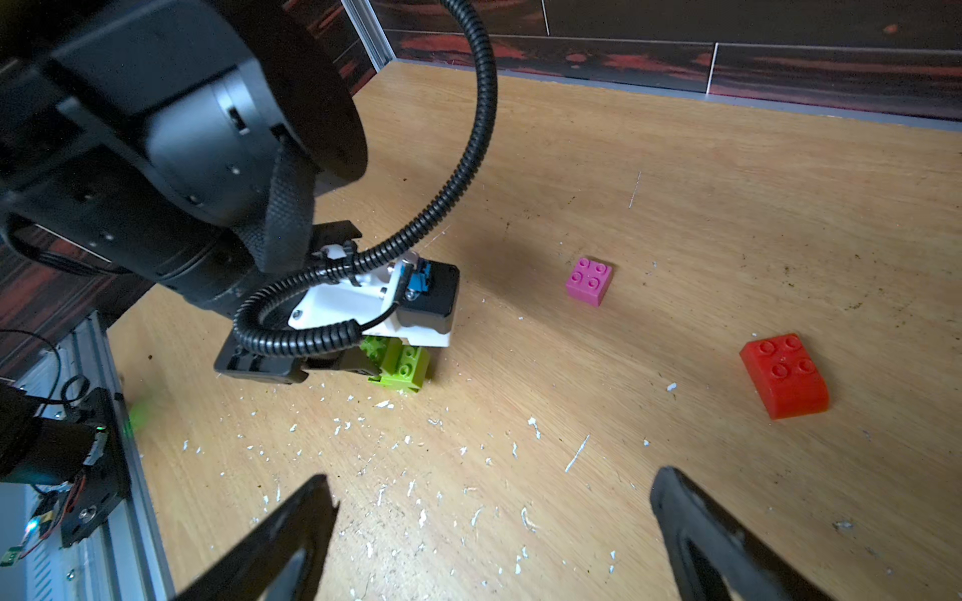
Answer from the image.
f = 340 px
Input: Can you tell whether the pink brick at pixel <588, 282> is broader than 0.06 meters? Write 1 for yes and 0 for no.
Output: 0
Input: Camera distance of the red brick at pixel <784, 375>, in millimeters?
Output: 222 millimeters.
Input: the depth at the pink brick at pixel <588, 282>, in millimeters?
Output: 299 millimeters.
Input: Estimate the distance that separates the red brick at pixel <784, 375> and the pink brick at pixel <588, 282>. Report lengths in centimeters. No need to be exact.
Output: 14 centimeters.
